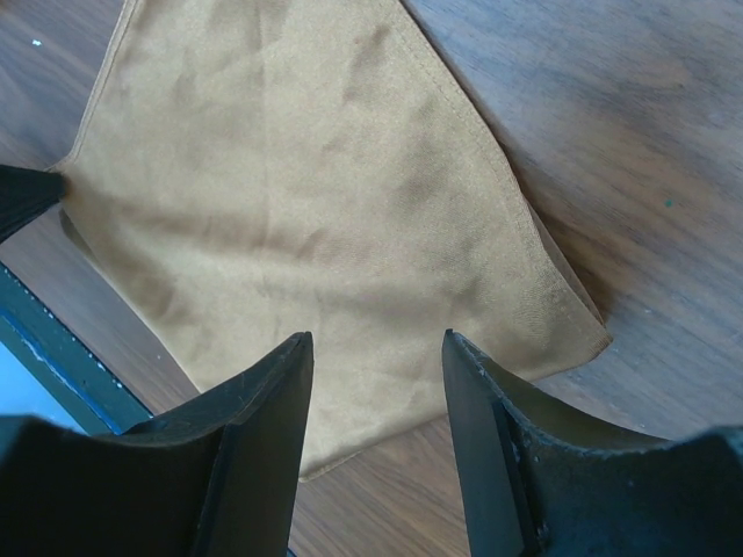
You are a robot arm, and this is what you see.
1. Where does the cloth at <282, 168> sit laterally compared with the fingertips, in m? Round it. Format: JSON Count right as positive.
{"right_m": -0.04}
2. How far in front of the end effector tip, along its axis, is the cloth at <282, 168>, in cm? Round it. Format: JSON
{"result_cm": 9}
